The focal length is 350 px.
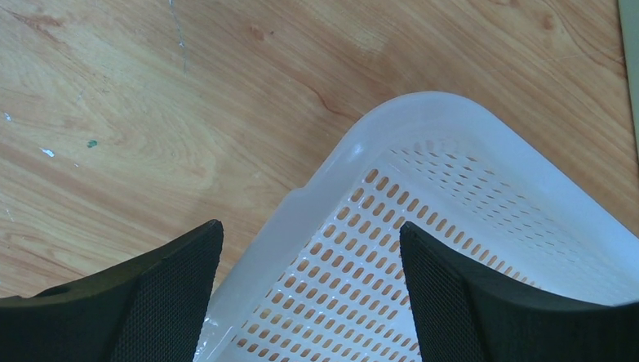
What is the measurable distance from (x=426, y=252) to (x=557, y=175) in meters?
0.068

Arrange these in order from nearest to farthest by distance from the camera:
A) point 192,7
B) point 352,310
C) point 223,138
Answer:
point 192,7
point 223,138
point 352,310

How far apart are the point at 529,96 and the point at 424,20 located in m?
0.091

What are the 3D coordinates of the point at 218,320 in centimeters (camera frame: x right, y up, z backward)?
(-3.9, -5.3, -13.4)

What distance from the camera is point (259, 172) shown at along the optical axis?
227 mm

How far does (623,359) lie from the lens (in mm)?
41

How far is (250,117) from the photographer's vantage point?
215 millimetres

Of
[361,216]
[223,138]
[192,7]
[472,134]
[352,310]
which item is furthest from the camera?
[352,310]

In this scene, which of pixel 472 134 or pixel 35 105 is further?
pixel 35 105

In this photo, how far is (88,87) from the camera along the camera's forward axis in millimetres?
198

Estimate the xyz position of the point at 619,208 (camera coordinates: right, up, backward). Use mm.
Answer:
(241, -22, -276)

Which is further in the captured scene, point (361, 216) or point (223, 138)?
point (361, 216)

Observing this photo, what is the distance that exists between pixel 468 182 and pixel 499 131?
0.064 meters

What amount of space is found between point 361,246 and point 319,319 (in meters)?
0.067

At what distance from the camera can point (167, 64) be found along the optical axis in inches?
7.84

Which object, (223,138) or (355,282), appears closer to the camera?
(223,138)

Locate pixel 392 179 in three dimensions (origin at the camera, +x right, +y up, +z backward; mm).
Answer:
(49, 1, -236)

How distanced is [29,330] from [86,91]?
185 mm

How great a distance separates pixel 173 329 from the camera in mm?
101

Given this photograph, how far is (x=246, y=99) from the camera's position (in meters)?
0.211

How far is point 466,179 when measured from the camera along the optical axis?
0.179m

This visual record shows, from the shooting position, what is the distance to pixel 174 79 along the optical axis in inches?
7.97

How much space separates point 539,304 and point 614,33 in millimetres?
257
